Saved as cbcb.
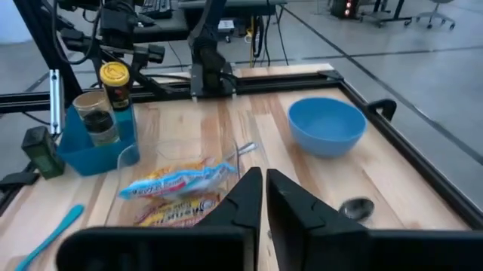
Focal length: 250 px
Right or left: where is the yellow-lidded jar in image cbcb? left
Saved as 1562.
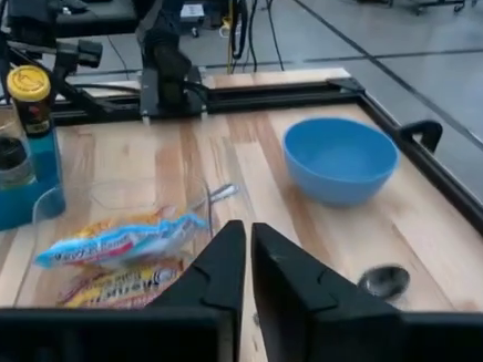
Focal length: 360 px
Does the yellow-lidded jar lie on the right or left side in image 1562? left
